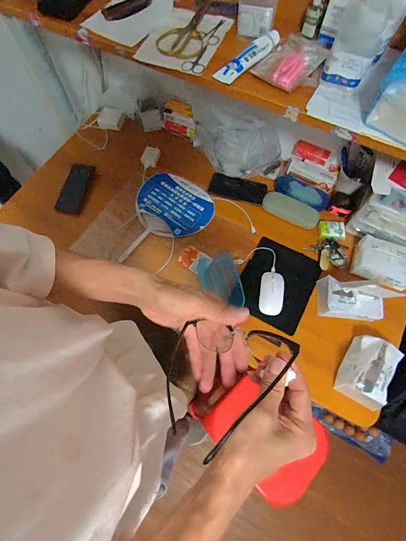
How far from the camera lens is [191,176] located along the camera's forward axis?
0.922 m

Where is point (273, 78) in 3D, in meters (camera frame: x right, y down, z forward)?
(0.117, -0.318, 0.459)

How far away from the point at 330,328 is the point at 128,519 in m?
0.529

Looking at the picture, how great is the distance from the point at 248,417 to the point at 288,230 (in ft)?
1.876

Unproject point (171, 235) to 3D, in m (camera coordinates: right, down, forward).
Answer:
(-0.086, -0.097, 0.764)

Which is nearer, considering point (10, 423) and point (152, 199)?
point (10, 423)

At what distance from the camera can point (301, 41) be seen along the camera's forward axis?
477 millimetres

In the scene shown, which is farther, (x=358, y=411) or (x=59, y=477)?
(x=358, y=411)

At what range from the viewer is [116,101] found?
3.162ft

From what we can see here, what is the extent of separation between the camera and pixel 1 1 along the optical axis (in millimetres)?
597

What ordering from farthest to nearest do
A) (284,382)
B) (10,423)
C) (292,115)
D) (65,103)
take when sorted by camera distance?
1. (65,103)
2. (292,115)
3. (284,382)
4. (10,423)

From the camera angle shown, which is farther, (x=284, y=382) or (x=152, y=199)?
(x=152, y=199)

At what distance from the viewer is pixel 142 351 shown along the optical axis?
507 millimetres

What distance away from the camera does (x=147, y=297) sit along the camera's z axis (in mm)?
335

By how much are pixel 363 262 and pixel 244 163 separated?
1.314 ft

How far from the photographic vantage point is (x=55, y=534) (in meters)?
0.191

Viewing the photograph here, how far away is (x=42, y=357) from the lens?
0.242m

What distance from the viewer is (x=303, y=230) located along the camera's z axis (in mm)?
747

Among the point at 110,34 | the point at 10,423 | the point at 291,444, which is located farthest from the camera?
the point at 110,34

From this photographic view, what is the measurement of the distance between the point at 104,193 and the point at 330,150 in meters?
0.648

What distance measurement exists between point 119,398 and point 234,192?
66.0 cm

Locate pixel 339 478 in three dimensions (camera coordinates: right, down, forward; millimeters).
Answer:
(622, 947, 1263)

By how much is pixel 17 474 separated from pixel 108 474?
0.091m
